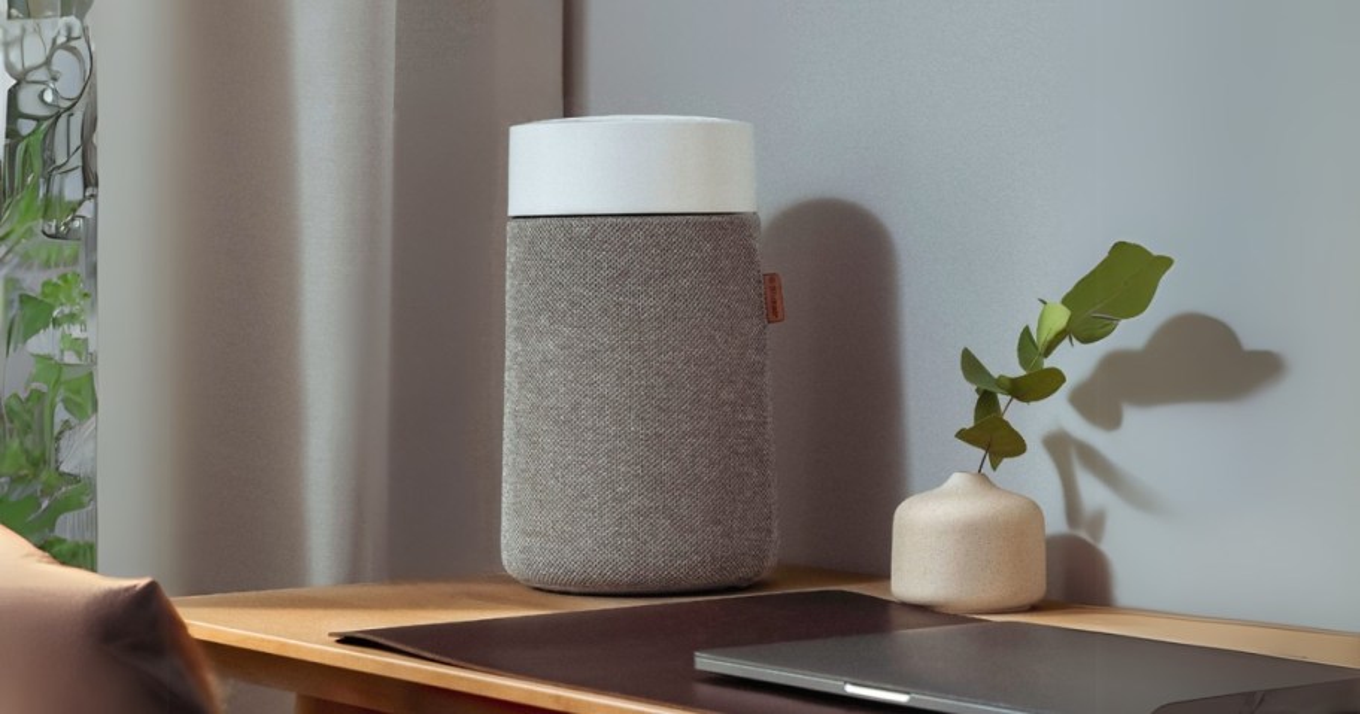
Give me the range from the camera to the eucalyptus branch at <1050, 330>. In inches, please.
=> approx. 63 in
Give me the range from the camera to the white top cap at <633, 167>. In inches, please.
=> approx. 66 in
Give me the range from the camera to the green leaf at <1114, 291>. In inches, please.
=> approx. 63 in
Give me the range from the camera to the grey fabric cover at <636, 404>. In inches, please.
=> approx. 66 in
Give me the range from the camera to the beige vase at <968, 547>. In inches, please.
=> approx. 62 in
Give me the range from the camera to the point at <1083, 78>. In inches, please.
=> approx. 65 in
